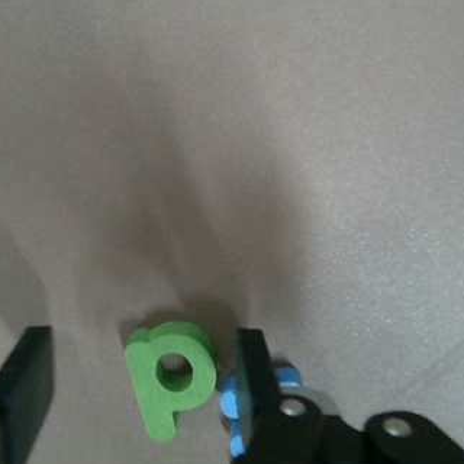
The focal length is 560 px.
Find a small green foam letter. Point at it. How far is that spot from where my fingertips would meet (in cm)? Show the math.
Where the fingertips would meet: pixel (141, 378), depth ≈ 16.4 cm
Small green foam letter: pixel (164, 390), depth ≈ 15.7 cm
Ahead = object depth - fingertip depth = 15.7 - 16.4 = -0.7 cm
Right of the fingertips ≈ 0.7 cm
Down from the fingertips ≈ 0.1 cm
Straight-line distance = sqrt(ahead^2 + right^2 + down^2) = sqrt((-0.7)^2 + 0.7^2 + 0.1^2) = 1.0 cm
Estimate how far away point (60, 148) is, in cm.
15.2
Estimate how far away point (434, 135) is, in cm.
14.4
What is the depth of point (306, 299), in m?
0.155
